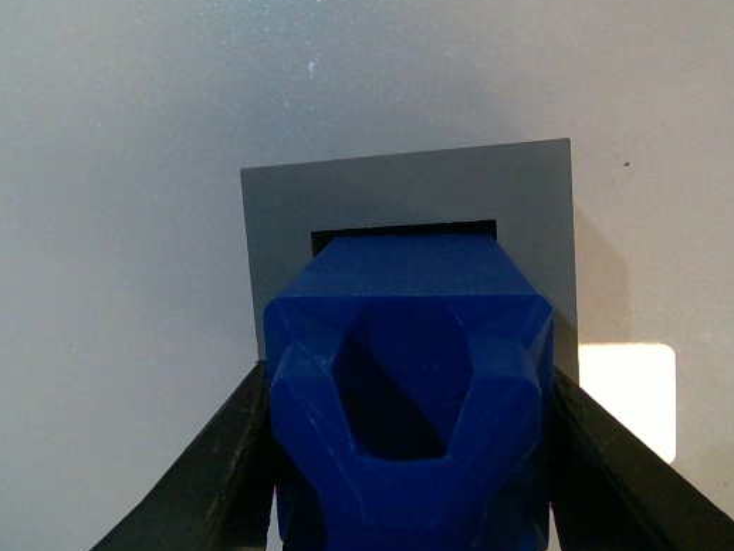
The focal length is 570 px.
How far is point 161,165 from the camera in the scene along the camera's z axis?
0.242m

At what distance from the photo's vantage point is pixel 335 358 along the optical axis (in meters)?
0.079

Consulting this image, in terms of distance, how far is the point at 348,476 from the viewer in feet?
0.229

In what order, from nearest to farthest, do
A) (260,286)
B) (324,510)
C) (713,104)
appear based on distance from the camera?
1. (324,510)
2. (260,286)
3. (713,104)

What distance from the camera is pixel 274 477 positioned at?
0.285ft

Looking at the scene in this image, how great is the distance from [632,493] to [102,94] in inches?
9.88

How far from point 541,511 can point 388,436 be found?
0.085 ft

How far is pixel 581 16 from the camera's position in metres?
0.205

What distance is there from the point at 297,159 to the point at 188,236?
0.194 feet

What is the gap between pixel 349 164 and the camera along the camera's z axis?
14.8 cm

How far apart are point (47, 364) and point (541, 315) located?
10.03 inches

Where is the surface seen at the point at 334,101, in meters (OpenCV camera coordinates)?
(-0.013, -0.070, 0.226)

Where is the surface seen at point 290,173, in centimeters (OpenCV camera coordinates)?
(-2.1, -2.7, 15.1)

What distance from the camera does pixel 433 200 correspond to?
14.6 centimetres

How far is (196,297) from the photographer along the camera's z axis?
0.810 feet

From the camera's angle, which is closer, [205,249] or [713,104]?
[713,104]

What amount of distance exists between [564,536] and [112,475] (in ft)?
0.783

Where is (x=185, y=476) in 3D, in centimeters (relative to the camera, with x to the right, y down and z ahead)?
(-2.3, 2.5, 7.1)

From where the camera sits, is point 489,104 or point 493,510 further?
point 489,104

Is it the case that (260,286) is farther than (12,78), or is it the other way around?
(12,78)

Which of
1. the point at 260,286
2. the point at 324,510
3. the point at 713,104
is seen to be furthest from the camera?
the point at 713,104

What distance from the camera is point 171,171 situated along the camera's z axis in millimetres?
242

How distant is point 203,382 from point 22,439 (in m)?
0.102
